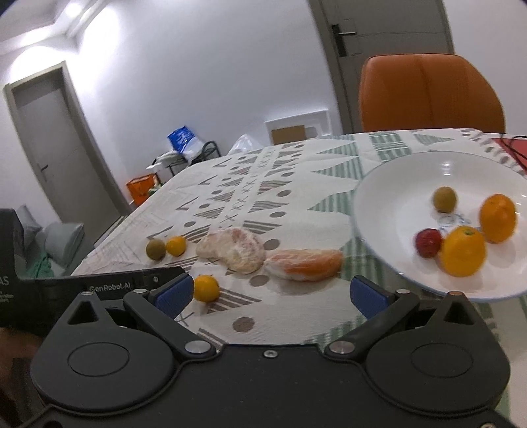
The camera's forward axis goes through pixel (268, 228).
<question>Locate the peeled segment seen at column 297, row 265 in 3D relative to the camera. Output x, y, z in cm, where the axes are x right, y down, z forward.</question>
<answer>(2.1, 3.8, 19.2)</answer>
